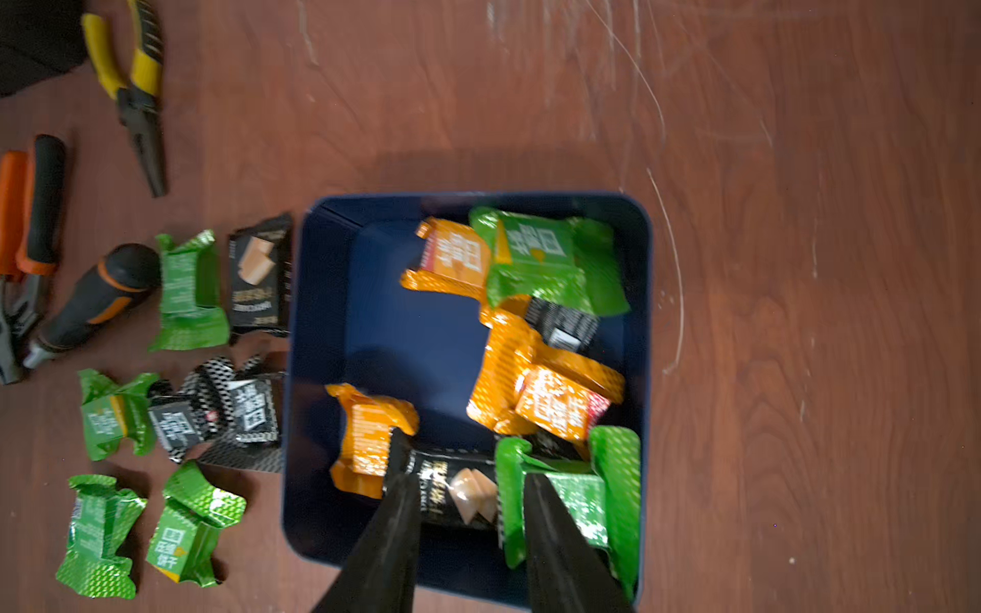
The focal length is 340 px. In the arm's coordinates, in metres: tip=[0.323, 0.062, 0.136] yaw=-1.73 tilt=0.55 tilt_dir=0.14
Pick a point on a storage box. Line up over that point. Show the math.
Storage box: pixel (396, 341)
Where the gripper would land: (510, 407)
Gap right in the image ≈ -0.079 m
Gap up in the image ≈ 0.034 m
Image right, in the arm's axes = (cos(yaw), sin(yaw)) = (cos(-1.73), sin(-1.73)) = (-0.159, -0.987)
Image up, in the arm's axes = (-sin(yaw), cos(yaw)) = (0.987, -0.159)
Move = gap right · image right + gap up · image up = -0.079 · (-0.159, -0.987) + 0.034 · (0.987, -0.159) = (0.046, 0.073) m
New position = tip + move = (0.323, 0.062) + (0.046, 0.073) = (0.369, 0.135) m
Length of the move = √(0.046² + 0.073²) = 0.086 m
Lined up before moving (within 0.02 m)? 0.086 ≥ 0.02, so no
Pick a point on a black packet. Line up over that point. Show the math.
Black packet: pixel (260, 245)
Where the gripper would land: (510, 407)
Gap right in the image ≈ -0.182 m
Gap up in the image ≈ 0.096 m
Image right, in the arm's axes = (cos(yaw), sin(yaw)) = (cos(-1.73), sin(-1.73)) = (-0.159, -0.987)
Image up, in the arm's axes = (-sin(yaw), cos(yaw)) = (0.987, -0.159)
Move = gap right · image right + gap up · image up = -0.182 · (-0.159, -0.987) + 0.096 · (0.987, -0.159) = (0.124, 0.164) m
New position = tip + move = (0.323, 0.062) + (0.124, 0.164) = (0.447, 0.226) m
Length of the move = √(0.124² + 0.164²) = 0.206 m
Lined up before moving (within 0.02 m)? 0.206 ≥ 0.02, so no
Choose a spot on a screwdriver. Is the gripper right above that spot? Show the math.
Screwdriver: pixel (117, 284)
Where the gripper would land: (510, 407)
Gap right in the image ≈ -0.286 m
Gap up in the image ≈ 0.070 m
Image right, in the arm's axes = (cos(yaw), sin(yaw)) = (cos(-1.73), sin(-1.73)) = (-0.159, -0.987)
Image up, in the arm's axes = (-sin(yaw), cos(yaw)) = (0.987, -0.159)
Move = gap right · image right + gap up · image up = -0.286 · (-0.159, -0.987) + 0.070 · (0.987, -0.159) = (0.115, 0.271) m
New position = tip + move = (0.323, 0.062) + (0.115, 0.271) = (0.438, 0.333) m
Length of the move = √(0.115² + 0.271²) = 0.294 m
Lined up (within 0.02 m)? 0.294 ≥ 0.02, so no
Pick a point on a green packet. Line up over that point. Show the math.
Green packet: pixel (202, 509)
Where the gripper would land: (510, 407)
Gap right in the image ≈ -0.218 m
Gap up in the image ≈ -0.080 m
Image right, in the arm's axes = (cos(yaw), sin(yaw)) = (cos(-1.73), sin(-1.73)) = (-0.159, -0.987)
Image up, in the arm's axes = (-sin(yaw), cos(yaw)) = (0.987, -0.159)
Move = gap right · image right + gap up · image up = -0.218 · (-0.159, -0.987) + (-0.080) · (0.987, -0.159) = (-0.044, 0.228) m
New position = tip + move = (0.323, 0.062) + (-0.044, 0.228) = (0.279, 0.290) m
Length of the move = √((-0.044)² + 0.228²) = 0.232 m
Lined up before moving (within 0.02 m)? 0.232 ≥ 0.02, so no
